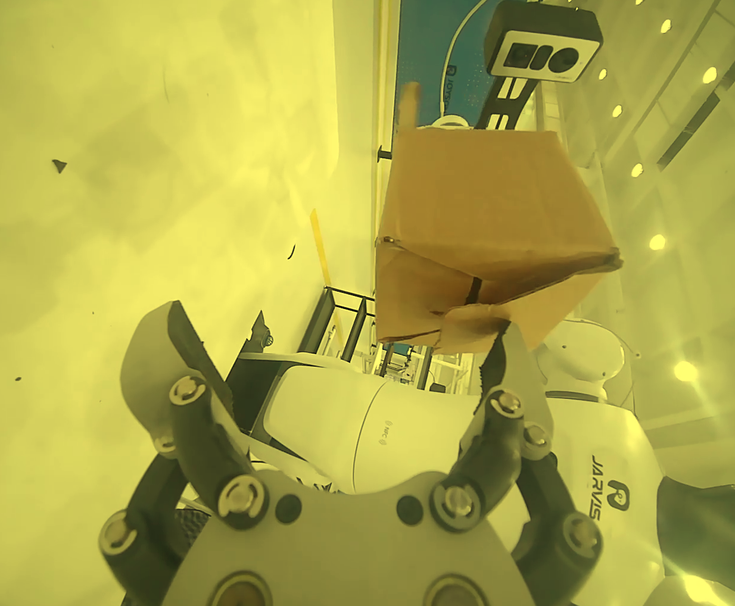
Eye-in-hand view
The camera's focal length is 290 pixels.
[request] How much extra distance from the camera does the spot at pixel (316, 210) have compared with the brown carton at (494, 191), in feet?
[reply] By about 6.4 feet.
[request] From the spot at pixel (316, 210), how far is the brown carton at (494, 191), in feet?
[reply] approx 6.8 feet
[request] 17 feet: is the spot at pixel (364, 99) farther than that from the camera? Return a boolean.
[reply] False
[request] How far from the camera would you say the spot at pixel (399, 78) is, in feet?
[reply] Close to 8.7 feet.
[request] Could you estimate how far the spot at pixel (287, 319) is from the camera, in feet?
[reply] Maybe 6.8 feet.
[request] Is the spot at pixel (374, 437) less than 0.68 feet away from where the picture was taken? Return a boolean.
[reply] False
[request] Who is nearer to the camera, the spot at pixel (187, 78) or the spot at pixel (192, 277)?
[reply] The spot at pixel (187, 78) sits closer.
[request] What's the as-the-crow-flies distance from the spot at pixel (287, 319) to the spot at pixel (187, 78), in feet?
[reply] I'd say 6.3 feet.
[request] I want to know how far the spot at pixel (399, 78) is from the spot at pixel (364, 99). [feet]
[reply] It's about 1.7 feet.
